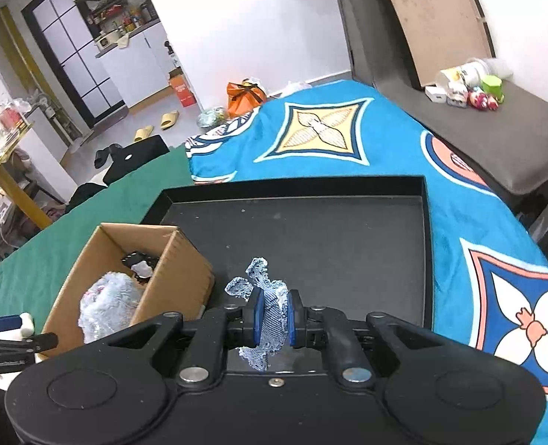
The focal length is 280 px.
Prompt: From the camera's point of view, is the spot at pixel (x=450, y=328) more than 17 in away?
Response: no

Prompt: Quick one: depth of the spot at pixel (x=124, y=248) in inches? Digits only.
Response: 13.3

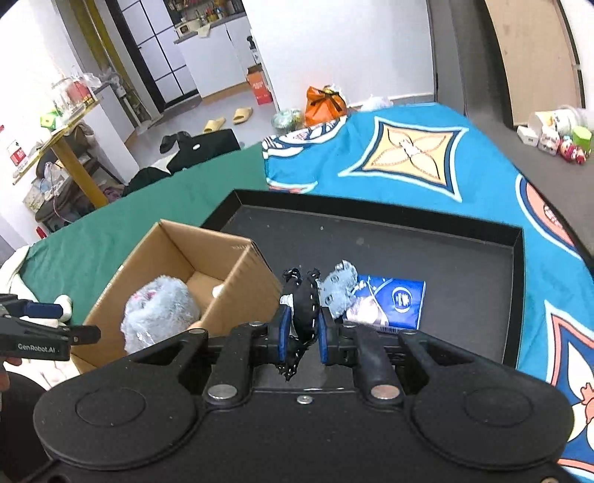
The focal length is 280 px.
Prompt: From the camera's point of view, is the spot at pixel (x=293, y=40) more than 80 in away?
Response: no

Prompt: Quick one: depth of the spot at pixel (x=199, y=46) in inches? Digits only.
Response: 73.1

